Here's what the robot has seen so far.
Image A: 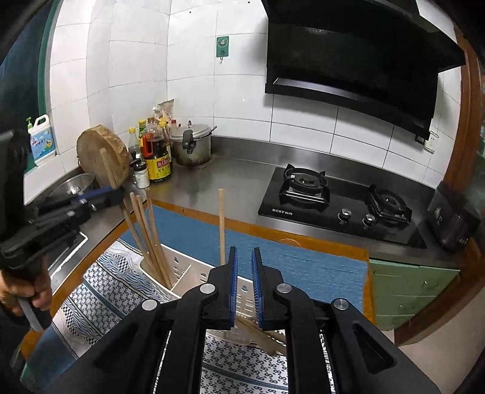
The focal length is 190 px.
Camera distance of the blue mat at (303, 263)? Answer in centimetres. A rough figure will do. 41cm.
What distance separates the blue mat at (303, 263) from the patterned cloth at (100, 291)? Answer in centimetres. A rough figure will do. 50cm.
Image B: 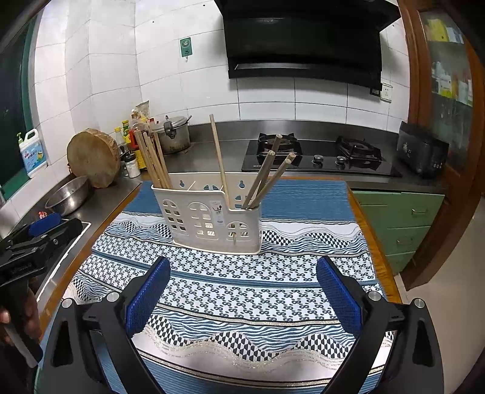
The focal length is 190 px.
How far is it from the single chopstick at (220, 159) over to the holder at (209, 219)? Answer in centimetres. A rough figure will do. 10cm.
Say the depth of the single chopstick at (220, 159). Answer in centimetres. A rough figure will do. 32cm.
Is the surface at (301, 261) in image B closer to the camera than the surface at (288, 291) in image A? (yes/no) No.
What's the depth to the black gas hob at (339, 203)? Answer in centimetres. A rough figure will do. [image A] 70cm.
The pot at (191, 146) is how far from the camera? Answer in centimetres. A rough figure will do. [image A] 77cm.
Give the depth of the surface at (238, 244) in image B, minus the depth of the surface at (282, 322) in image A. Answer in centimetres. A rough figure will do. 28cm.
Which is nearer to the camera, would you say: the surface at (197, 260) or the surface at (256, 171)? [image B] The surface at (197, 260).
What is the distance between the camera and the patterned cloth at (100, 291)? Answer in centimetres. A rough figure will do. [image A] 32cm.
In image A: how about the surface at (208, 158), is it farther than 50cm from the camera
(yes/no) Yes.
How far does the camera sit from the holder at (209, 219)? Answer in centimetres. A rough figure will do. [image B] 31cm.
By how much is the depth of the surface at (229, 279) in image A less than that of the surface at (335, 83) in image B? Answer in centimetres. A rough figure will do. 72cm.
